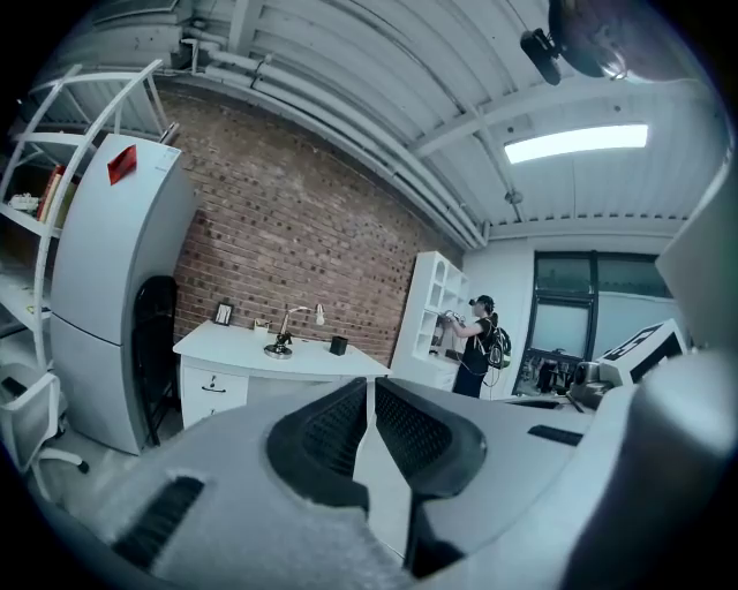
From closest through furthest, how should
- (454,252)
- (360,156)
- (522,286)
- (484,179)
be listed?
(360,156) < (484,179) < (522,286) < (454,252)

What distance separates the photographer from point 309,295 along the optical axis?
1.389 meters

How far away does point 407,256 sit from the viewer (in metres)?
2.025

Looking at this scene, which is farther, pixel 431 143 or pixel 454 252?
pixel 454 252

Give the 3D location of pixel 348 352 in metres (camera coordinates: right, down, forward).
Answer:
(-0.162, 0.458, 1.345)

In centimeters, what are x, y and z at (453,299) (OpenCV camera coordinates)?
(113.1, 5.9, 220.4)

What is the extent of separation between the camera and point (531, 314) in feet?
6.417

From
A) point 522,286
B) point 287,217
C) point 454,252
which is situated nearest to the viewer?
point 287,217

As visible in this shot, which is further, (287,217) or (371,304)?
(371,304)

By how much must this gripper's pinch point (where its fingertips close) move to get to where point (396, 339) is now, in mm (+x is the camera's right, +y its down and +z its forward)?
(308, 474, 1894)

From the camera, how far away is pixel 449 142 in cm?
122.2

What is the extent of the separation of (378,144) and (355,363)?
6.192 ft

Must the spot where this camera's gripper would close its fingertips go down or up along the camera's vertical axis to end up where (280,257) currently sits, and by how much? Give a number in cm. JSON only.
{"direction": "up", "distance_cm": 33.7}

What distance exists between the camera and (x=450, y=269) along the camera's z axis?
81.43 inches

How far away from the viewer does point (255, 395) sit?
100.8cm

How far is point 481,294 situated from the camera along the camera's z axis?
2512 mm

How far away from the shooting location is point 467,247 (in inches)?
105.78

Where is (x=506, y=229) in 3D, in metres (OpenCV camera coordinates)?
(2.190, -1.035, 2.267)

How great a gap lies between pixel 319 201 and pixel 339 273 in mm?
661

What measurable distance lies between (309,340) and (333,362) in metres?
0.427

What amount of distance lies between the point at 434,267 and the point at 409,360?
3.326 feet

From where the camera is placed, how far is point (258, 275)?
1.151 metres

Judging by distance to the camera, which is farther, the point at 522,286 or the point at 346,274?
the point at 522,286

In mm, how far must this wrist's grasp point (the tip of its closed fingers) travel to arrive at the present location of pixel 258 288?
1330

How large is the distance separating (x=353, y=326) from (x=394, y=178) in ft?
5.288

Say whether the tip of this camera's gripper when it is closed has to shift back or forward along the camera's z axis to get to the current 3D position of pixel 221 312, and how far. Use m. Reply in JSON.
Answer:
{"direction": "forward", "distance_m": 0.877}

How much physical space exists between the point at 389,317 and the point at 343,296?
2.037 ft
